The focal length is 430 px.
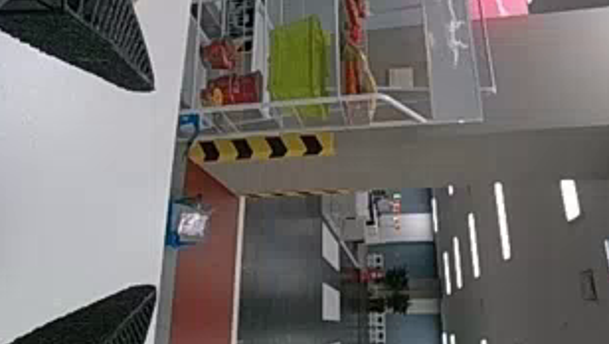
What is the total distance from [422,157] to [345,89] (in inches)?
37.25

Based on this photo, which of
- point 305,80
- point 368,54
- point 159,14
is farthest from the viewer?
point 368,54

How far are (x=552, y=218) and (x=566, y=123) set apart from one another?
2716 millimetres

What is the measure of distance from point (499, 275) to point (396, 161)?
5.09 meters

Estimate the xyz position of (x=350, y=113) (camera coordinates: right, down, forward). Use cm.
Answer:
(17.9, -22.2, 164.4)

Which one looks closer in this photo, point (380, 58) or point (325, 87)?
point (325, 87)

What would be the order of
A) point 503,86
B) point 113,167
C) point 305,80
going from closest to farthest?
point 113,167, point 305,80, point 503,86

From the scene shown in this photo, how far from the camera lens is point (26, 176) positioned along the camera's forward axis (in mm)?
339

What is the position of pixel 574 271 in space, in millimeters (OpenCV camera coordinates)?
(2456, 908, 3756)

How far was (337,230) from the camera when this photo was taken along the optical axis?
7.92 metres

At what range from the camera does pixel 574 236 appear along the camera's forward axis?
3.73 meters

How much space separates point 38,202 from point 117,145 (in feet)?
0.39

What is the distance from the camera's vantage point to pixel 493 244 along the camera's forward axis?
682.3 cm

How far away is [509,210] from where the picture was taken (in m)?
5.91

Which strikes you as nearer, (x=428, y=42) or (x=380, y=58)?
(x=428, y=42)

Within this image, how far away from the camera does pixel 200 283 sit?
97.77 inches

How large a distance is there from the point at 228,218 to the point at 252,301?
788mm

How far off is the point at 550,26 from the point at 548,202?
8.912ft

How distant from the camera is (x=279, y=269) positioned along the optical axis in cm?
420.3

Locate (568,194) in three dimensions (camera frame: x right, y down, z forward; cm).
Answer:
(237.8, 20.4, 374.8)

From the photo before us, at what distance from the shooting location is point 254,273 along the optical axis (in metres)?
3.44

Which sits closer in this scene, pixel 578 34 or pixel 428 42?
pixel 428 42

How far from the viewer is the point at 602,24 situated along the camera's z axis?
212.4cm
